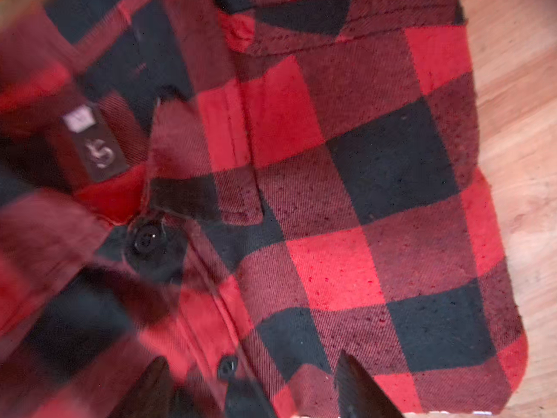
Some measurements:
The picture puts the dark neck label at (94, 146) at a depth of 16.4 cm.
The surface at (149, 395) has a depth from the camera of 7.5 cm.
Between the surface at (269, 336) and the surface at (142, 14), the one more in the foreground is the surface at (142, 14).
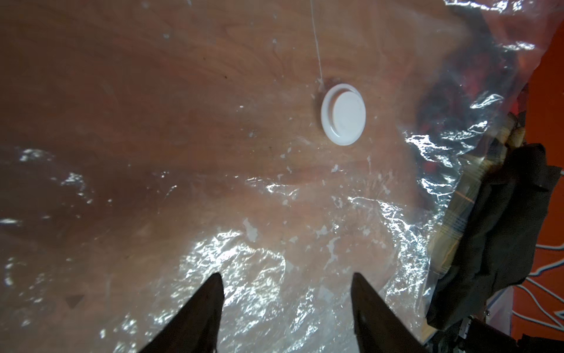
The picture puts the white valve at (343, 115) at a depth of 19.5 cm.
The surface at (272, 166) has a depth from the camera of 17.1 cm.
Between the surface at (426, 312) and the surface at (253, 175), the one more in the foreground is the surface at (253, 175).
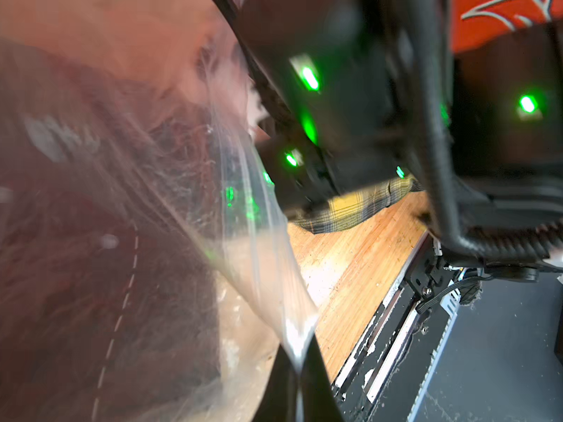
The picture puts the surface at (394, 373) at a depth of 31.2 cm.
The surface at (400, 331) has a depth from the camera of 32.7 cm.
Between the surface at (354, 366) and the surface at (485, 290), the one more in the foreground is the surface at (354, 366).
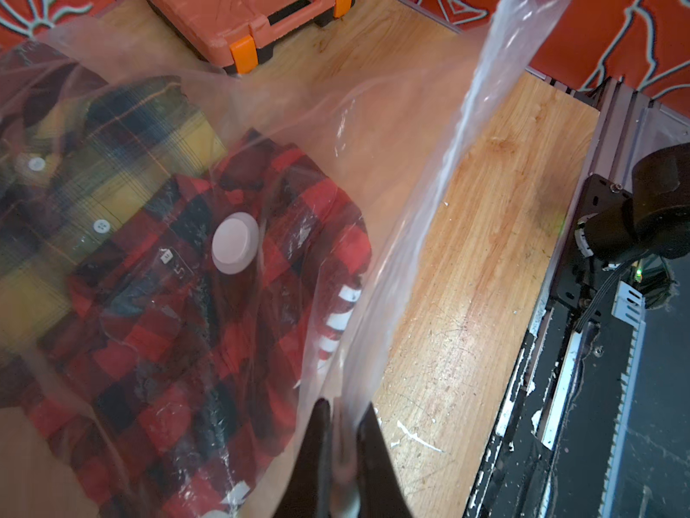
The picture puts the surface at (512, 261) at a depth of 36.8 cm.
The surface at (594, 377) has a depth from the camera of 33.4 cm.
